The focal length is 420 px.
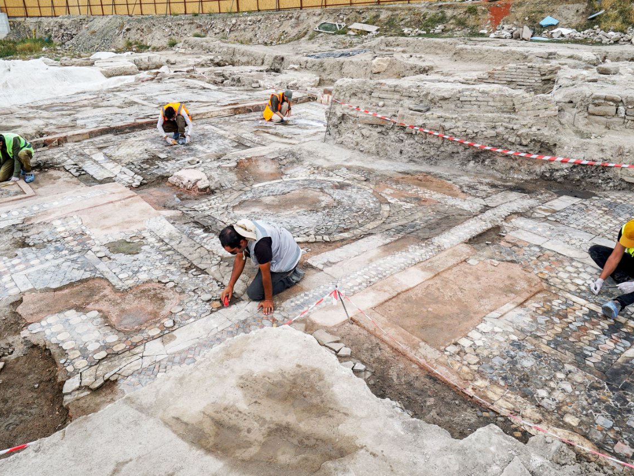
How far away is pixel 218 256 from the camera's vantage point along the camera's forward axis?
16.9ft

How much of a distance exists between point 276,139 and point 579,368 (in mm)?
8075

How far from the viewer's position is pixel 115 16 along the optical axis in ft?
107

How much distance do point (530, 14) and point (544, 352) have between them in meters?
17.5

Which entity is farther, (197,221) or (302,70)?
(302,70)

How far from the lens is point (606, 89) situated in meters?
7.78

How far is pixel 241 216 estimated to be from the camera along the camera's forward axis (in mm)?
6327

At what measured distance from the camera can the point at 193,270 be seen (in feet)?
16.1

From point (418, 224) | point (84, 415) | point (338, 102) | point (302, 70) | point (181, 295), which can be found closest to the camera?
point (84, 415)

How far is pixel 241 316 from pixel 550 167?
6019mm

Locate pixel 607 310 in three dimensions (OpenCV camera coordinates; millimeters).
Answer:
(2792, 696, 3935)

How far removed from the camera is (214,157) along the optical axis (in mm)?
8788

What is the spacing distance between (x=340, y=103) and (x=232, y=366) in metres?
7.23

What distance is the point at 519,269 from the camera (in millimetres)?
4760

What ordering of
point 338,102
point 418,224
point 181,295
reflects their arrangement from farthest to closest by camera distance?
point 338,102 > point 418,224 > point 181,295

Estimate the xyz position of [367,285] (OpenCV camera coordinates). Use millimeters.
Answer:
(554, 519, 4523)

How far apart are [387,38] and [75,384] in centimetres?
1815

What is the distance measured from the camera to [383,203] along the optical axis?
21.7ft

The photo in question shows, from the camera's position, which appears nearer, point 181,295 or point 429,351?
point 429,351

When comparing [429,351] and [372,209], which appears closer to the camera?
[429,351]

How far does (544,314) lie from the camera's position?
4.03 m

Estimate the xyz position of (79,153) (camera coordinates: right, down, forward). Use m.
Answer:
(-4.99, -1.77, 8.99)

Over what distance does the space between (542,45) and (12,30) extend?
40872 millimetres
